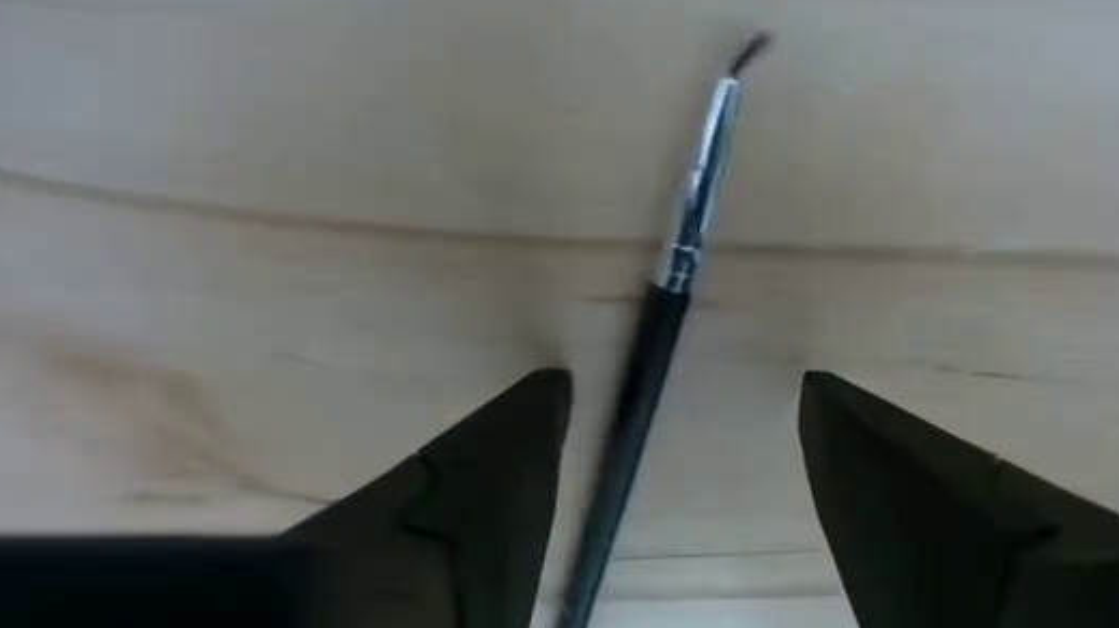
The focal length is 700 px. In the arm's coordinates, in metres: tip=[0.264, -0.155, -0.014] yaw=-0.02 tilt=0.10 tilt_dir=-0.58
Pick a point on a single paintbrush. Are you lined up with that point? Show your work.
Single paintbrush: pixel (668, 297)
Going straight down, the gripper lands at: (682, 396)
Gap right in the picture: about -0.003 m
Gap up in the picture: about 0.017 m
Picture right, in the arm's axes = (cos(yaw), sin(yaw)) = (cos(-0.02), sin(-0.02)) = (1.000, -0.020)
Picture up, in the arm's axes = (-sin(yaw), cos(yaw)) = (0.020, 1.000)
Move = gap right * picture right + gap up * picture up = -0.003 * (1.000, -0.020) + 0.017 * (0.020, 1.000) = (-0.003, 0.017) m
Target = tip + move = (0.264, -0.155) + (-0.003, 0.017) = (0.261, -0.138) m
Distance to move = sqrt((-0.003)^2 + 0.017^2) = 0.017 m
Lined up (within 0.02 m)? 0.017 < 0.02, so yes
